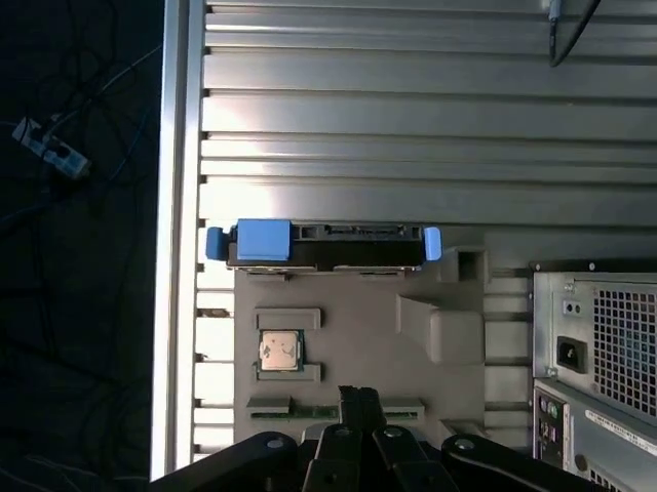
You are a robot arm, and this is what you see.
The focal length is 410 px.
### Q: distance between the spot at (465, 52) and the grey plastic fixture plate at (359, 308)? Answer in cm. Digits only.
25.5

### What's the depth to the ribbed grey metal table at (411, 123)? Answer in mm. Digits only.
369

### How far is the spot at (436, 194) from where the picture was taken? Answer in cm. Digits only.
36.7

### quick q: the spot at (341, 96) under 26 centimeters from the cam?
no

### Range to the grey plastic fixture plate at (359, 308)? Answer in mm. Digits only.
354

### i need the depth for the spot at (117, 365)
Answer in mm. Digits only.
1158

